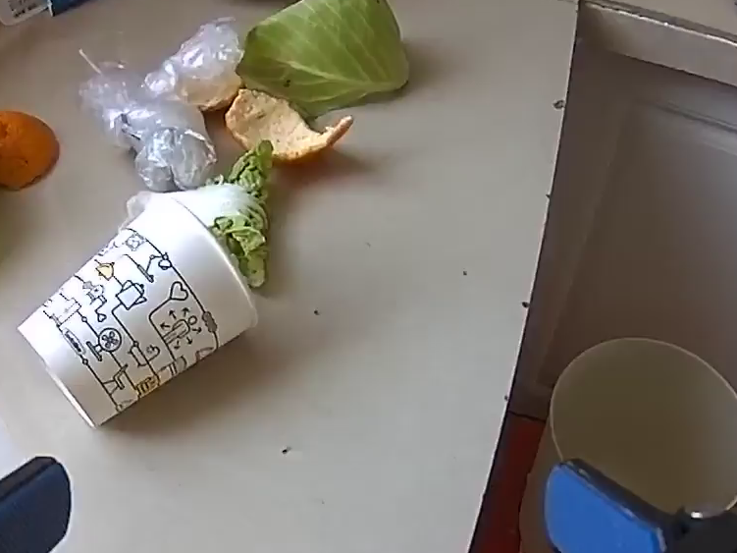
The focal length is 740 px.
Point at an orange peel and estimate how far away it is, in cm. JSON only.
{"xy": [15, 148], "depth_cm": 41.5}
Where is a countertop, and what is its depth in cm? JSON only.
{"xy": [319, 468], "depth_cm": 29.4}
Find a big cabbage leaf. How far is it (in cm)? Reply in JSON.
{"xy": [329, 45], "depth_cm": 44.5}
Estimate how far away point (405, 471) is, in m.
0.291
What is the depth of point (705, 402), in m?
0.766
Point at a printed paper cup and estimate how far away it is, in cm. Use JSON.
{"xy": [142, 310], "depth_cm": 28.0}
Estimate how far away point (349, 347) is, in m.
0.336
